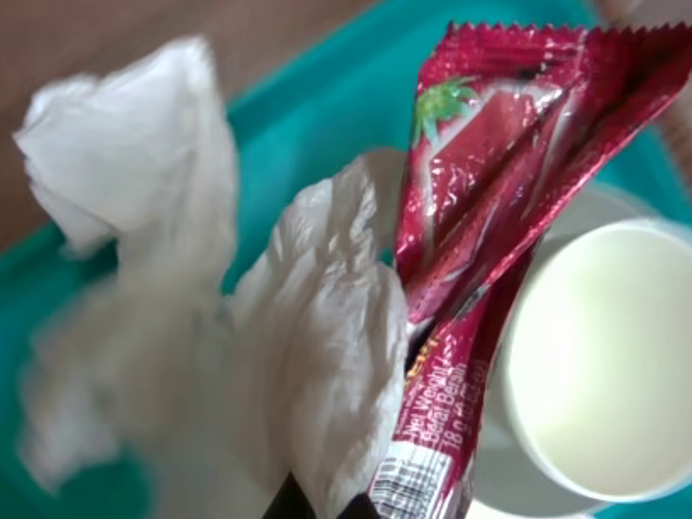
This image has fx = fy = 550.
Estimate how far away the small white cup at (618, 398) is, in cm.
14.9
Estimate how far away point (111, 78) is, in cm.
19.8
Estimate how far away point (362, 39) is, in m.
0.211
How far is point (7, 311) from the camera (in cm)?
19.7
